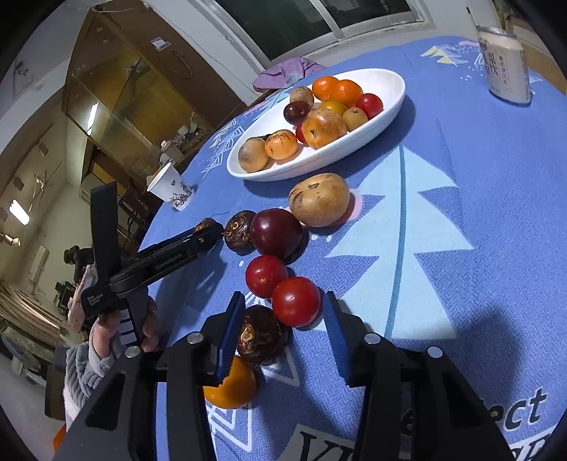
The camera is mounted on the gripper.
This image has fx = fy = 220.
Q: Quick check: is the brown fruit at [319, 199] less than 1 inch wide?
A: no
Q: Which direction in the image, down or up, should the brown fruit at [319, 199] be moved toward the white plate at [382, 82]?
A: up
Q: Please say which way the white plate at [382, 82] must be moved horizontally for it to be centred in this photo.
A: left
